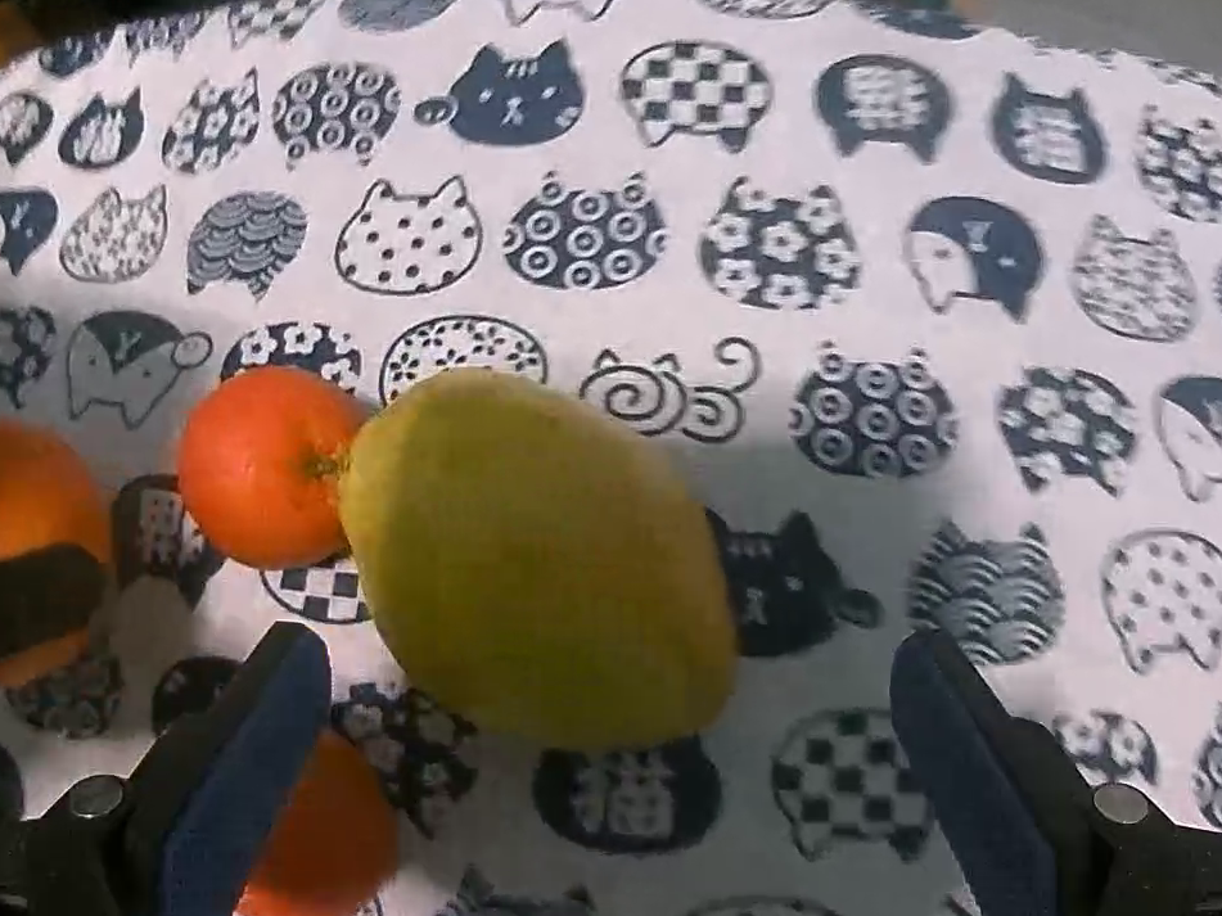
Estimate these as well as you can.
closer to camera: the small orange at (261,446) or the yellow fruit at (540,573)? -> the yellow fruit
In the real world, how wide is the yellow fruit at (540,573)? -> 0.060 metres
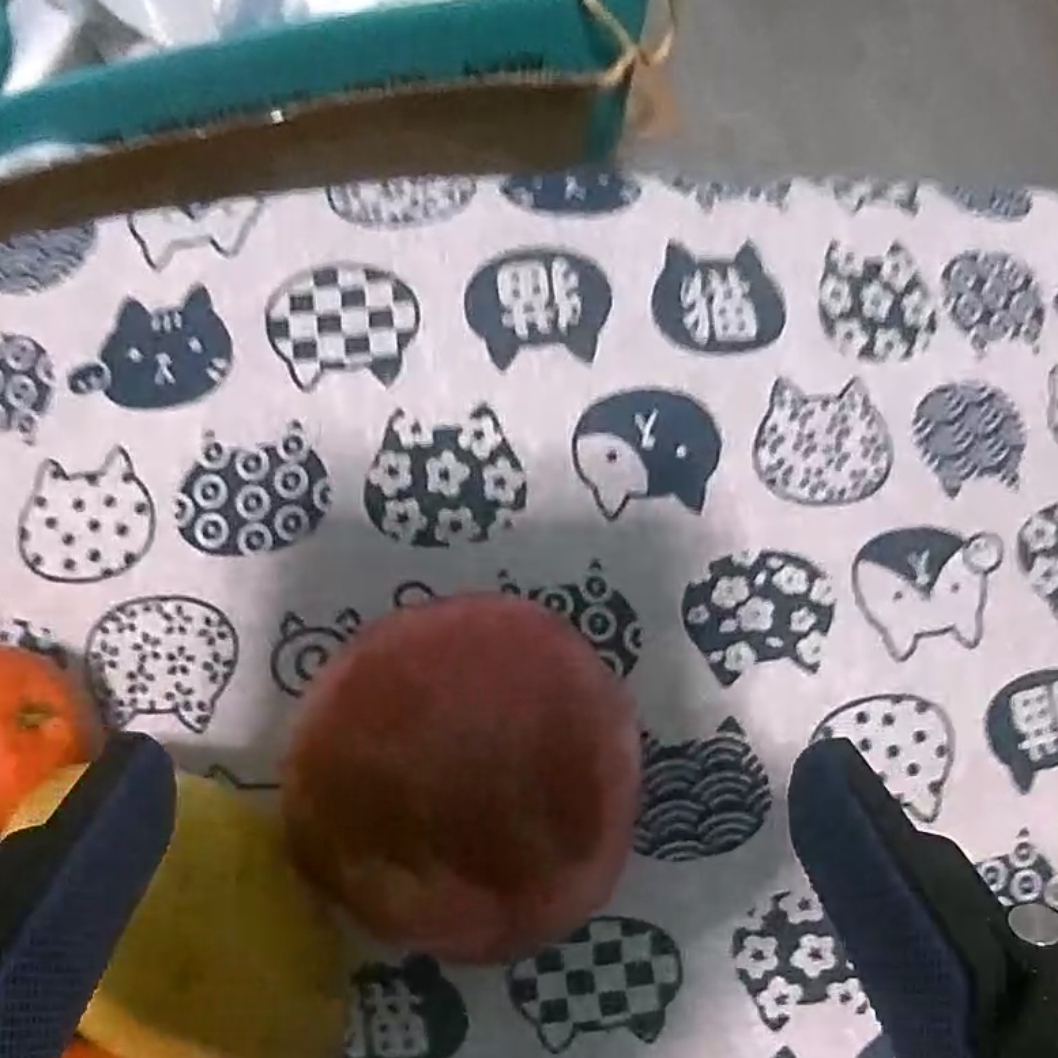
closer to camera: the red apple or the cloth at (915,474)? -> the red apple
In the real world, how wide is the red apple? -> 0.065 metres
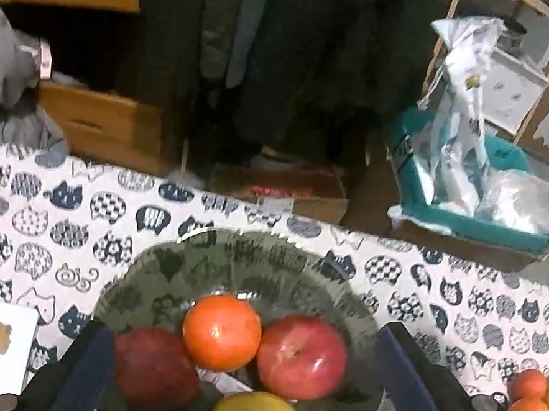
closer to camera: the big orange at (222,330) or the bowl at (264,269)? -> the big orange
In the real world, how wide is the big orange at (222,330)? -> 0.063 metres
